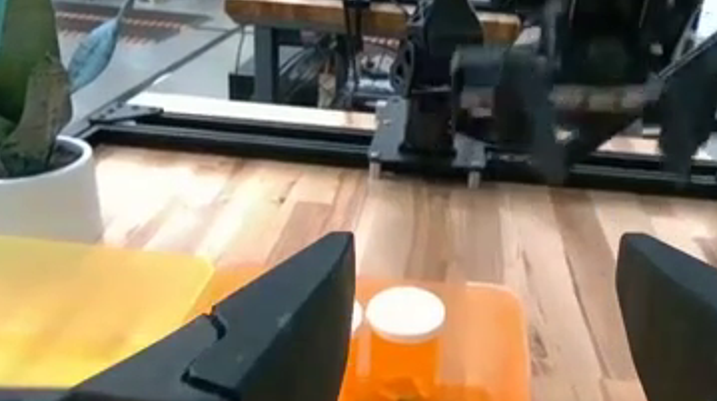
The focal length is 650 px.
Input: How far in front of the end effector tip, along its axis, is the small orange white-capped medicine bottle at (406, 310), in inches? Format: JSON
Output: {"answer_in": 9.0}
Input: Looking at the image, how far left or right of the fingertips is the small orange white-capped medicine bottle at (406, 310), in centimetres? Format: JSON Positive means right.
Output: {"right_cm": -3.0}
